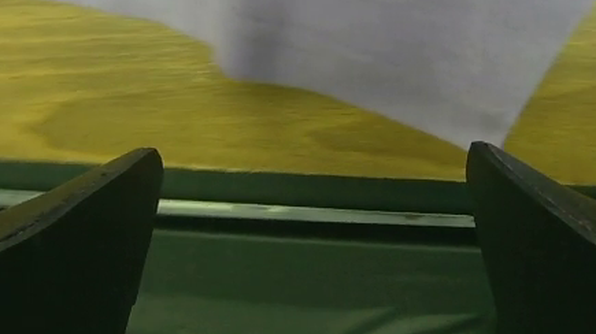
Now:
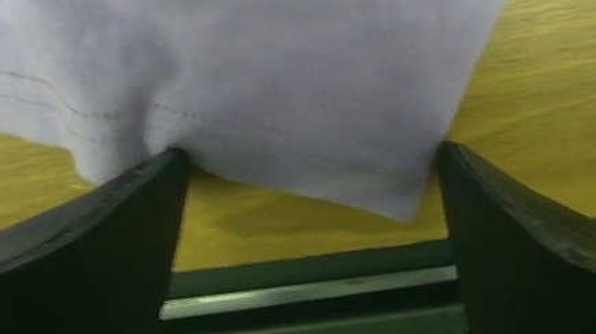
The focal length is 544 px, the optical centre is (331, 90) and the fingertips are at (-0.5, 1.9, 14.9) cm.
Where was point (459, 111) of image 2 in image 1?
[551, 67]
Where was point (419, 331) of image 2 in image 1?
[466, 268]
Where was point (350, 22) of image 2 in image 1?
out of view
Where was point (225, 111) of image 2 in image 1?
[350, 38]
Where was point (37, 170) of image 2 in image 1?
[173, 59]
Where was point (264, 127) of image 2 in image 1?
[377, 55]
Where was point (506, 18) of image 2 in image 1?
out of view
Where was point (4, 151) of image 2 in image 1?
[149, 37]
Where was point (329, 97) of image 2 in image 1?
[439, 42]
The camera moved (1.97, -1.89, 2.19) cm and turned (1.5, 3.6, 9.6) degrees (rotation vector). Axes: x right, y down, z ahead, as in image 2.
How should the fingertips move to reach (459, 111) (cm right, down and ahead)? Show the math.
Match in image 1: (551, 67)
Lens distortion: small
With the camera's turn undone = (551, 67) rotated by (-1.5, -3.6, -9.6) degrees = (506, 49)
Parallax in y = 49 - 111 = -62 px
Pixels from centre = 49 - 90 = -41 px
Depth = (focal length × move down - pixels from centre × move ahead) / parallax = (544 × (-1.89) - (-41) × 2.19) / (-62) = (-1028.16 - (-89.79)) / (-62) = -938.37 / (-62) = 15.1 cm
Right of the camera = (x - centre x) × depth / focal length = (459 - 331) × 15.1 / 544 = 3.6 cm
Down from the camera = (y - centre y) × depth / focal length = (111 - 90) × 15.1 / 544 = 0.6 cm
From the fingertips = (right, down, depth) - fingertips = (3.6, 0.6, 15.1) - (-0.5, 1.9, 14.9) = (4.1, -1.3, 0.2) cm
Between the fingers? maybe
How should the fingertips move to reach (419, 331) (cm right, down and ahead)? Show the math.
Match in image 1: (466, 268)
Lens distortion: small
With the camera's turn undone = (466, 268) rotated by (-1.5, -3.6, -9.6) degrees = (460, 259)
Parallax in y = 259 - 331 = -72 px
Pixels from centre = 259 - 90 = 169 px
Depth = (focal length × move down - pixels from centre × move ahead) / parallax = (544 × (-1.89) - 169 × 2.19) / (-72) = (-1028.16 - 370.11) / (-72) = -1398.27 / (-72) = 19.4 cm
Right of the camera = (x - centre x) × depth / focal length = (419 - 331) × 19.4 / 544 = 3.1 cm
Down from the camera = (y - centre y) × depth / focal length = (331 - 90) × 19.4 / 544 = 8.6 cm
From the fingertips = (right, down, depth) - fingertips = (3.1, 8.6, 19.4) - (-0.5, 1.9, 14.9) = (3.6, 6.7, 4.5) cm
Between the fingers? no
